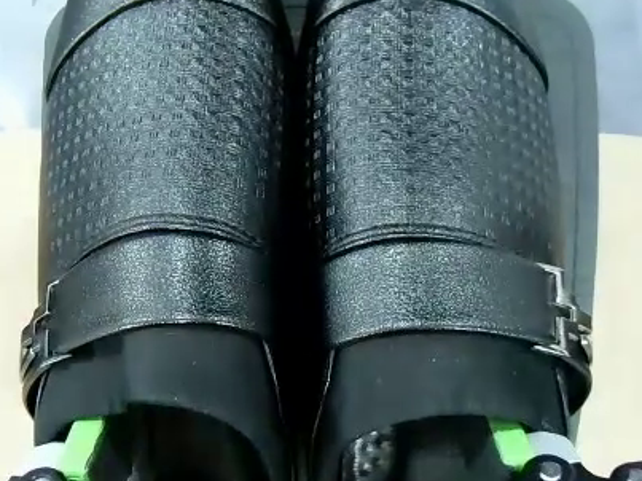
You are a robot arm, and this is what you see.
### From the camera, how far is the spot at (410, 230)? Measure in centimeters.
12 cm

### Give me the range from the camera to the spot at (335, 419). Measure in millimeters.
112 mm

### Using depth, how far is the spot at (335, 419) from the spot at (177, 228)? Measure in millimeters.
51 mm

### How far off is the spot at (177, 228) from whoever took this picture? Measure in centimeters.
12 cm

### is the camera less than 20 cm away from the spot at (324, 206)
yes

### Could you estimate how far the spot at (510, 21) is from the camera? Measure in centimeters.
14 cm

